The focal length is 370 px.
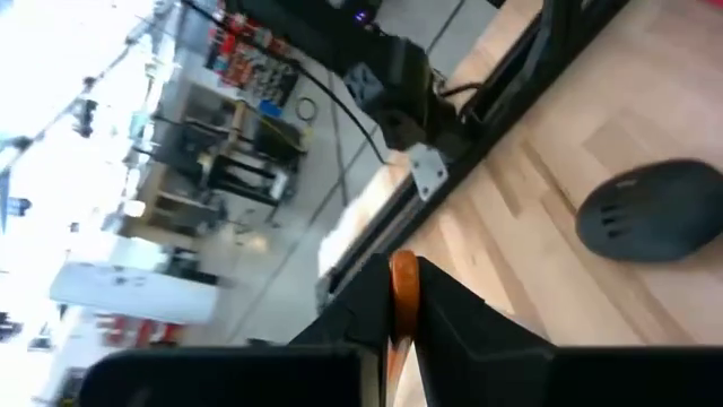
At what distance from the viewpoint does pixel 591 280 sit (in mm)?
277

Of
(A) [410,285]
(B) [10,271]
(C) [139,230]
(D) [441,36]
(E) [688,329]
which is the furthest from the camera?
(C) [139,230]

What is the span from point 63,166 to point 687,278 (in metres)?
4.69

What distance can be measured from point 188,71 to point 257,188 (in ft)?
4.87

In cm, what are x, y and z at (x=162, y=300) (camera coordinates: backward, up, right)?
(-431.3, -110.6, -240.5)

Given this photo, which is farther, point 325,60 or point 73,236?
point 73,236

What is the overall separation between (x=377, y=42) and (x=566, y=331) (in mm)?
297

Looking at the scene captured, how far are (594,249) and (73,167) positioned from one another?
4.63 metres

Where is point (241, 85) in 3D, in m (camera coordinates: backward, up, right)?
(-4.292, 1.430, -1.454)

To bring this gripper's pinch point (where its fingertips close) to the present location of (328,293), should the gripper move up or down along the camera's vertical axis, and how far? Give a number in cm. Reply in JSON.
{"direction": "down", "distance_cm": 13.2}

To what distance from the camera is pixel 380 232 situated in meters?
0.56

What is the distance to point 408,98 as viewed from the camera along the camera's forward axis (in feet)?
1.14

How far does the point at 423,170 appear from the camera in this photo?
0.49 m

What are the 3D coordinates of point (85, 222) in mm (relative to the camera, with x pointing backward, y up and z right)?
(-3783, -159, -2919)

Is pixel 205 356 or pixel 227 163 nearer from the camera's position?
pixel 205 356

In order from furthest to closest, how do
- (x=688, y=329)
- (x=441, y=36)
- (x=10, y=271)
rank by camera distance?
1. (x=10, y=271)
2. (x=441, y=36)
3. (x=688, y=329)

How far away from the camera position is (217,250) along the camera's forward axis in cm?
477.3

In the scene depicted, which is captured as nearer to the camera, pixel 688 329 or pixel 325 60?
pixel 688 329

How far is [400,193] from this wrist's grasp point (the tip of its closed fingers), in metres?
0.42

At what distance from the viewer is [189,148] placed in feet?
13.40

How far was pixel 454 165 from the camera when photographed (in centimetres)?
43.8

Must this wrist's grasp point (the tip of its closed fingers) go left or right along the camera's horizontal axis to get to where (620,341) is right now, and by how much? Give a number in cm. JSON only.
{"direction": "right", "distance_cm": 16.4}

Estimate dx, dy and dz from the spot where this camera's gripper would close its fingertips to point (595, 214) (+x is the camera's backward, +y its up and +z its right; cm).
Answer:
(-16.0, 1.4, 16.2)

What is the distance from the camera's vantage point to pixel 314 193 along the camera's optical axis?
12.466 ft

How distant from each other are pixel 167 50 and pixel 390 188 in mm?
4251

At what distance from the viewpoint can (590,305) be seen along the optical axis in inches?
10.69

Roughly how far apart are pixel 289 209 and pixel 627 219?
425.1 cm
